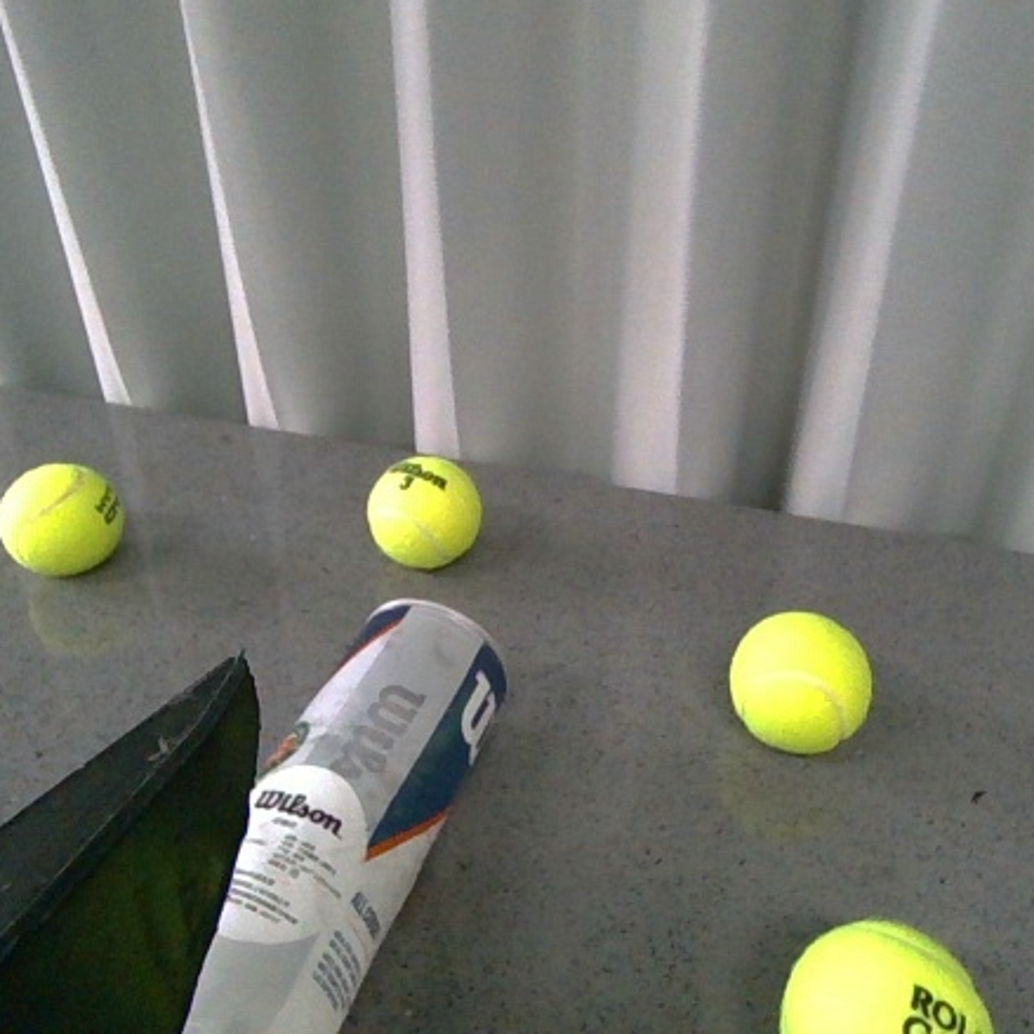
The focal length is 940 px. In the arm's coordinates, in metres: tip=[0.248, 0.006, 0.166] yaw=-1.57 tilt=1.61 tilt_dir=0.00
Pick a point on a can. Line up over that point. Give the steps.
Can: pixel (359, 834)
Going straight down, the gripper lands: below the image
Offset right in the image ≈ -0.084 m
Offset up in the image ≈ 0.161 m
Image right, in the arm's axes = (cos(yaw), sin(yaw)) = (cos(-1.57), sin(-1.57)) = (0.001, -1.000)
Image up, in the arm's axes = (-sin(yaw), cos(yaw)) = (1.000, 0.001)
Move = offset right × image right + offset up × image up = -0.084 × (0.001, -1.000) + 0.161 × (1.000, 0.001) = (0.161, 0.084) m
Target = tip + move = (0.248, 0.006) + (0.161, 0.084) = (0.409, 0.090) m
Length of the move = √(0.161² + 0.084²) = 0.182 m
Lined up already (within 0.02 m)? 0.182 ≥ 0.02, so no
